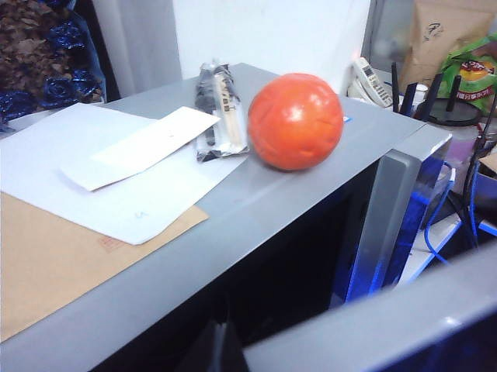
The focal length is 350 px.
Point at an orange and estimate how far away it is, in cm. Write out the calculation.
Location: (295, 121)
Opposite edges: (295, 73), (295, 170)
Size in pixels = 170 - 73 = 97 px
Real size ~ 7.5 cm
Depth = focal length * real size / size in pixels = 350 * 7.5 / 97 = 27.1 cm
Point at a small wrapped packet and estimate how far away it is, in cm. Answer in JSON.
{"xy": [219, 112], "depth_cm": 36.2}
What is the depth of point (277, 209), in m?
0.26
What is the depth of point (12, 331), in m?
0.18
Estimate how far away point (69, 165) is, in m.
0.29
